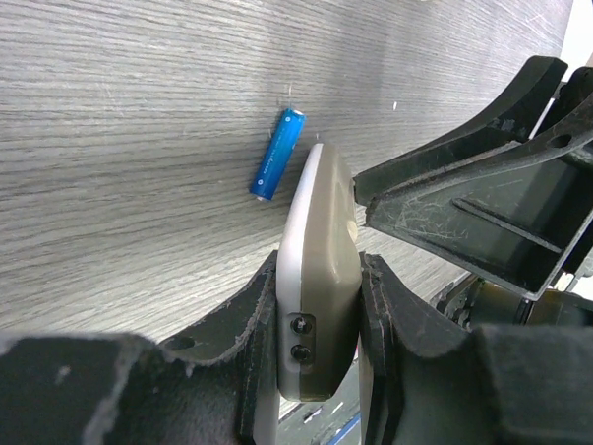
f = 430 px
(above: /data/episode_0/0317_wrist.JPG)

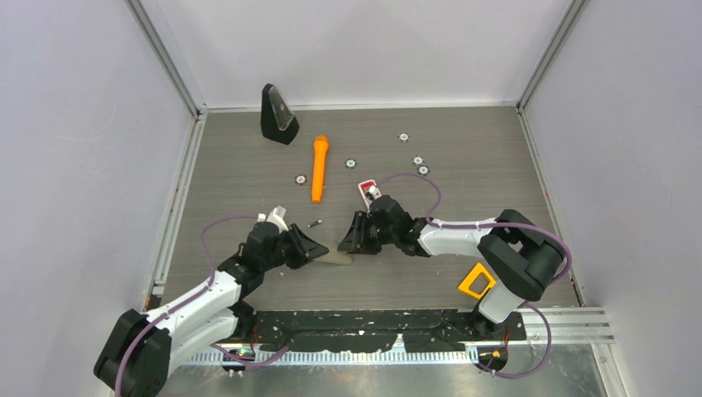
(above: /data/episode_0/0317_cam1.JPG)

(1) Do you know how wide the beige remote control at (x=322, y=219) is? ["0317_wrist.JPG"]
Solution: 2.1 centimetres
